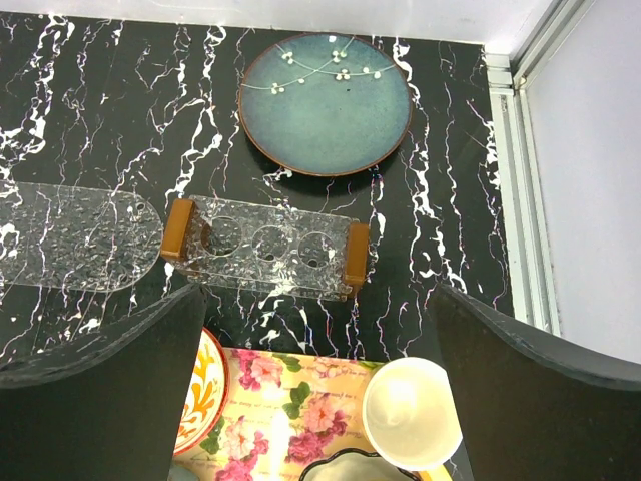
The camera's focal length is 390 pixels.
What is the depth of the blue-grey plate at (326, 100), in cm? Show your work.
Physical span ≈ 21.1 cm
Opposite edges: (239, 105), (411, 105)
Apparent span = 411 − 239 = 172 px
Distance = focal length × physical span / apparent span = 390 × 21.1 / 172 = 47.8 cm
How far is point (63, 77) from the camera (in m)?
0.504
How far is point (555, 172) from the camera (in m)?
0.500
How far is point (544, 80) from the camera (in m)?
0.528
